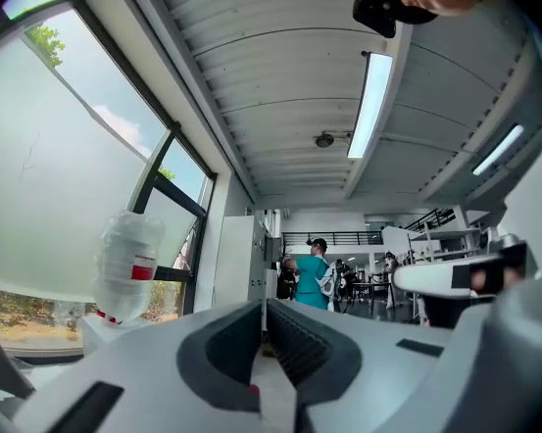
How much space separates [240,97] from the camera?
137.7 cm

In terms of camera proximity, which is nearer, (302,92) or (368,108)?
(368,108)

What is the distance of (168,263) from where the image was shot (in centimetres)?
133.3

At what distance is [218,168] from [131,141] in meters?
1.205

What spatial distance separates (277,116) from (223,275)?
1949 millimetres

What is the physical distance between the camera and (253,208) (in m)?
3.099

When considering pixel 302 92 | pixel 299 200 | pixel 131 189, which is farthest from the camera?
pixel 299 200

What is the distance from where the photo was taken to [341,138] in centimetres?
179.7

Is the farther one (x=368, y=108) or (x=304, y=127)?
(x=304, y=127)

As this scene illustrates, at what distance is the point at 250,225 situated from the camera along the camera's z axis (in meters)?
1.685

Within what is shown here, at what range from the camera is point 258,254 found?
5.886 feet

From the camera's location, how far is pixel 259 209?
314.1cm

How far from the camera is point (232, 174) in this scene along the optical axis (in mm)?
2147

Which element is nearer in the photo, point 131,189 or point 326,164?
point 131,189

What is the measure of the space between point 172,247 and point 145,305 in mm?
1108

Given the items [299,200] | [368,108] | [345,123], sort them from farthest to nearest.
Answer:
[299,200] > [345,123] > [368,108]

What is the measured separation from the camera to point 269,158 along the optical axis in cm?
224.0

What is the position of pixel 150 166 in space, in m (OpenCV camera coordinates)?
(-1.039, -0.461, 1.035)

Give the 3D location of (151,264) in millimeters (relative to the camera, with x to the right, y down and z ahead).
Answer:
(-506, 197, 497)

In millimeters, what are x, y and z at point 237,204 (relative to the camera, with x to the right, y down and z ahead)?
(-525, -197, 2302)

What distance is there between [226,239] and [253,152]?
4.423 ft

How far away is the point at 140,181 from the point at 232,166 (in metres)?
1.348

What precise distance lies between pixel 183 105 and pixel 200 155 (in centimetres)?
71.1
